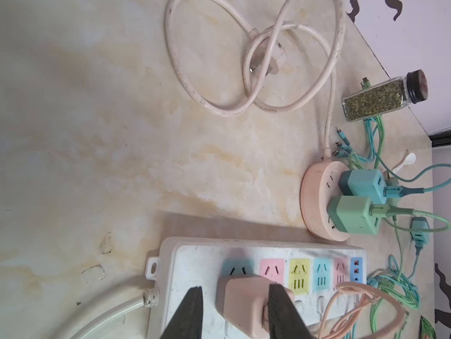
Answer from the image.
fingertip approach distance the white power strip:
0.11 m
L/R of the white power strip w.r.t. gripper:
right
